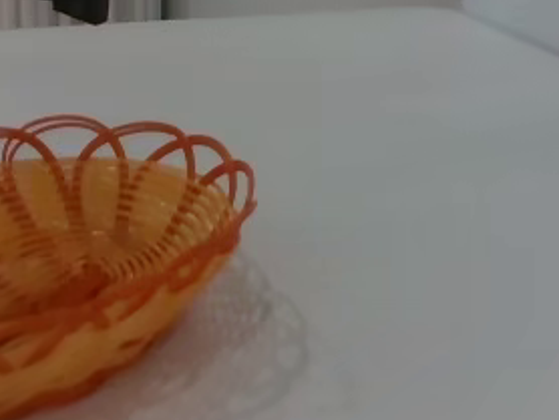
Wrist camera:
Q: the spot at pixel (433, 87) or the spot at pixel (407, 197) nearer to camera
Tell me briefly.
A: The spot at pixel (407, 197), it seems.
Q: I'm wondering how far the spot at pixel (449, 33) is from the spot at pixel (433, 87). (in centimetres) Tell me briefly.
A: It's about 12.9 centimeters.
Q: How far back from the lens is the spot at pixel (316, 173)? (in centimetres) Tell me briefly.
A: The depth is 54.5 centimeters.
